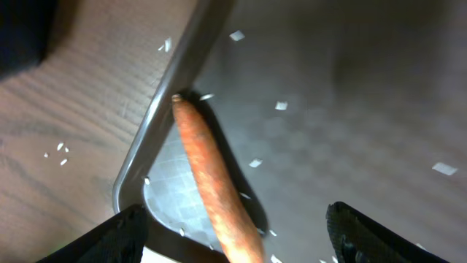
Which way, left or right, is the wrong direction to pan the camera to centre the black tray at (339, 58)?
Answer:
Left
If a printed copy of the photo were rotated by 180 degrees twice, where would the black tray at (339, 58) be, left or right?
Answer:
Right
